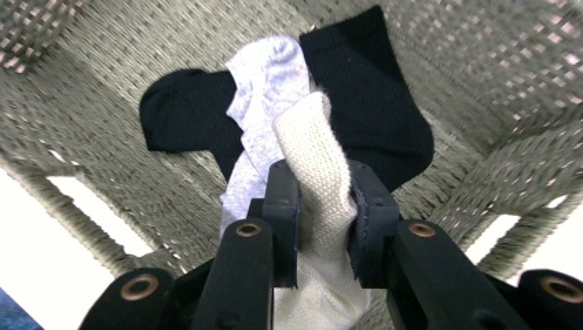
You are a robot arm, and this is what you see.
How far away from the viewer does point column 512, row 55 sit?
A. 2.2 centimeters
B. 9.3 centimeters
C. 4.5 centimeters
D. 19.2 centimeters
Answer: D. 19.2 centimeters
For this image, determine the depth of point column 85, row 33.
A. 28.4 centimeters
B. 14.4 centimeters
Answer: A. 28.4 centimeters
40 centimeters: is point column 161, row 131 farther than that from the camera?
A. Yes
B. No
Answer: B. No
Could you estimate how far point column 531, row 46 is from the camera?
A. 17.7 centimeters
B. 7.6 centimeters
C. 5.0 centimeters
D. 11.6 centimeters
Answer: A. 17.7 centimeters
